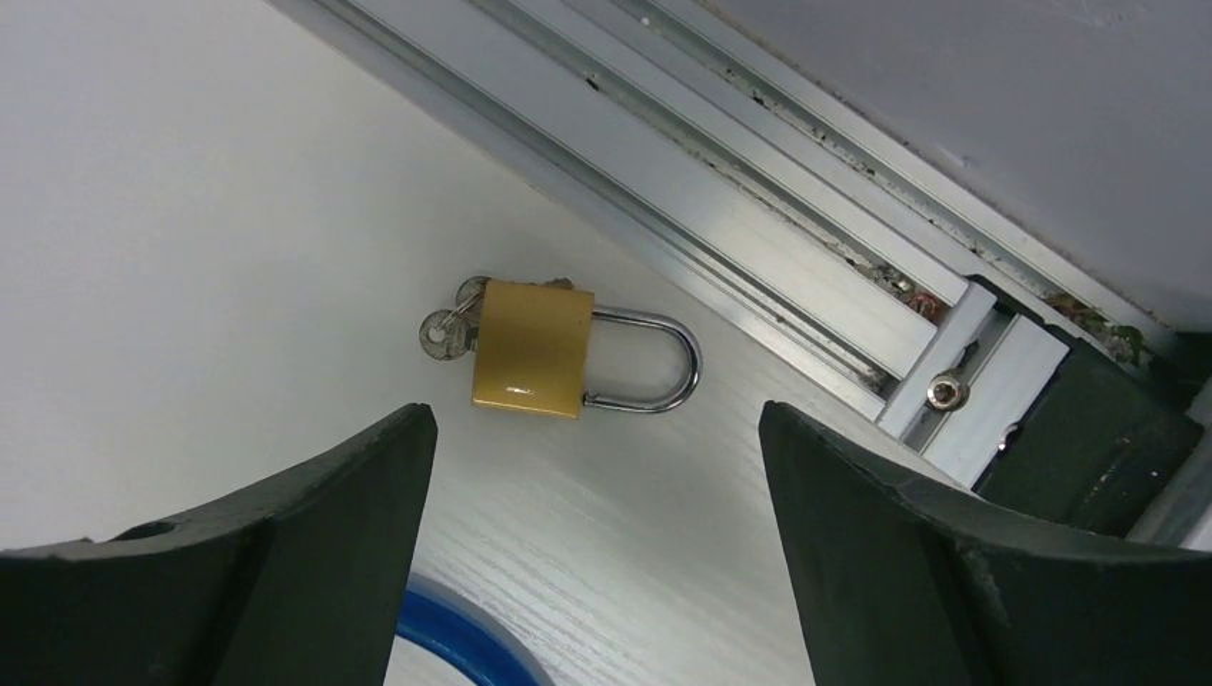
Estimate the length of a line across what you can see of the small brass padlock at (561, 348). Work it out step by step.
Physical span ≈ 8.5 cm
Edges: (421, 331), (700, 365)
Apparent span = √((700 − 421)² + (365 − 331)²) = 281 px
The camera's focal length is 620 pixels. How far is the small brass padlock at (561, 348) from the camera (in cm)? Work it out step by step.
Depth = focal length × physical span ÷ apparent span = 620 × 8.5 ÷ 281 = 18.8 cm
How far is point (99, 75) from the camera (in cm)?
18.9
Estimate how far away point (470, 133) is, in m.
0.191
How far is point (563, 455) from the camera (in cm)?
19.0
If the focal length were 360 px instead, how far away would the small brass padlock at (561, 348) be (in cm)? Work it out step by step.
Depth = focal length × physical span ÷ apparent span = 360 × 8.5 ÷ 281 = 10.9 cm
